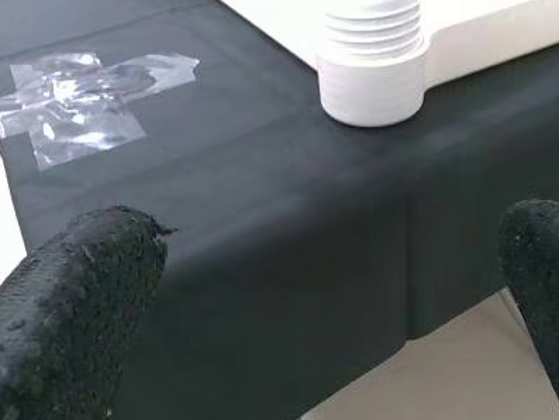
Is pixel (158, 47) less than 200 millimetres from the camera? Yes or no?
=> No.
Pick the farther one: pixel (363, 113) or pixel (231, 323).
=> Looks like pixel (363, 113).
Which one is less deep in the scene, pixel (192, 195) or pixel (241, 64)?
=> Should be pixel (192, 195).
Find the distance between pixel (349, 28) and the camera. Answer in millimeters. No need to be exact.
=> It's 263 millimetres away.
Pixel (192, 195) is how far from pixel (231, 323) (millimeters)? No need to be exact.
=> It's about 58 millimetres.
